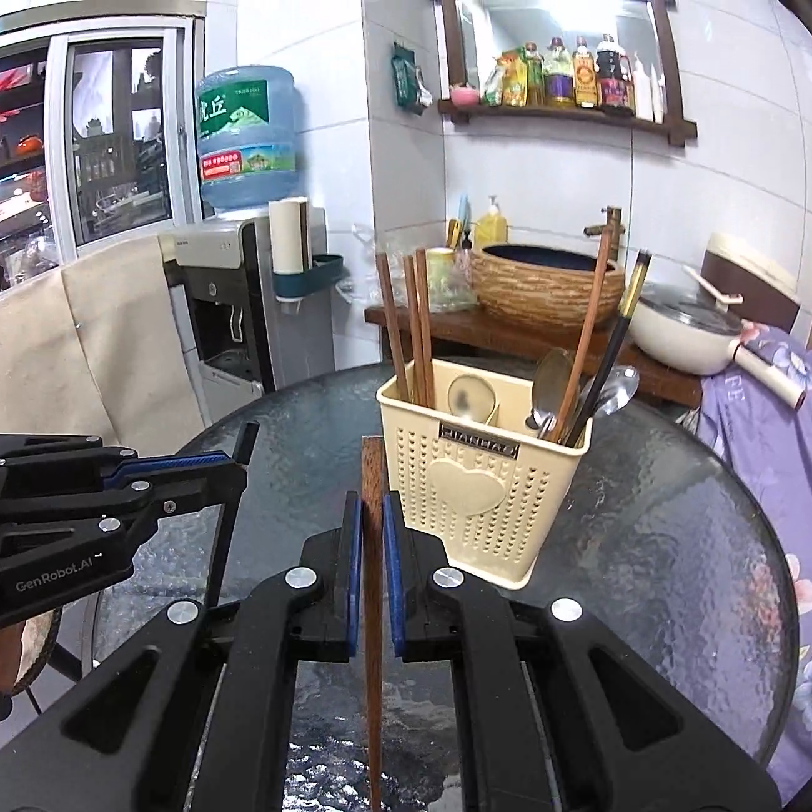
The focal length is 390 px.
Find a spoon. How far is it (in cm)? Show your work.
Location: (471, 396)
Edges: (447, 392), (495, 404)
Size in the image = √((495 − 447)² + (404 − 392)²) = 49 px
Real size ≈ 4.0 cm
Distance from the camera = focal length × real size ÷ size in the image = 390 × 4.0 ÷ 49 = 31.8 cm
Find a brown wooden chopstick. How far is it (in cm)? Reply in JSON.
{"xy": [420, 255], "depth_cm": 27.9}
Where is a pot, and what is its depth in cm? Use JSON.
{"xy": [680, 328], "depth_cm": 52.6}
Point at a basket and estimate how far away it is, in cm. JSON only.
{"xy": [489, 489], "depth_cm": 24.6}
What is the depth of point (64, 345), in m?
0.751
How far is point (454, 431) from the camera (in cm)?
23.8
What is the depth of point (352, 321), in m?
1.070
